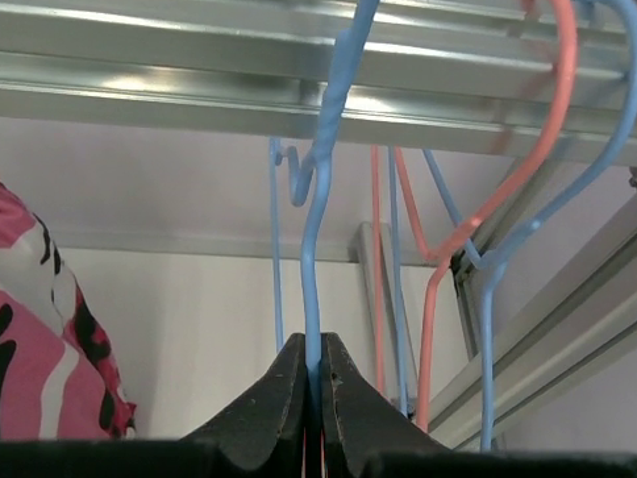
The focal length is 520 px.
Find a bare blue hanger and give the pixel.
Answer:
(308, 257)

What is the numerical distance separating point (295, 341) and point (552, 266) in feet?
1.57

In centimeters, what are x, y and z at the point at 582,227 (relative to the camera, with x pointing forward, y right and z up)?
(49.8, 25.8, 1.1)

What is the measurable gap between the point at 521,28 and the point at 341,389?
0.304ft

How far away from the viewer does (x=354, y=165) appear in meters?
0.59

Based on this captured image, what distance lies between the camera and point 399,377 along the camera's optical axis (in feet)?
1.83

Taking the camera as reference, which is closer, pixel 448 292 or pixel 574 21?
pixel 574 21

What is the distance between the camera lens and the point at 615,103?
0.416 feet

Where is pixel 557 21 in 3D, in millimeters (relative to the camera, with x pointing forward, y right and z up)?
(121, 56, 50)

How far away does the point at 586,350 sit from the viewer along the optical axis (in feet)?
0.82

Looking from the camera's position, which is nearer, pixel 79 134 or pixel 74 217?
pixel 79 134

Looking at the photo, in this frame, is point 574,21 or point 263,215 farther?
point 263,215

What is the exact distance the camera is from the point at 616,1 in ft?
0.41

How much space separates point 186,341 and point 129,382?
0.07m

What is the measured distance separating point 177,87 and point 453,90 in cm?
6.4

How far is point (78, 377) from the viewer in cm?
39.6

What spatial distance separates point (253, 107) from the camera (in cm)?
12.5

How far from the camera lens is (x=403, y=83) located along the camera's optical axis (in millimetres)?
120
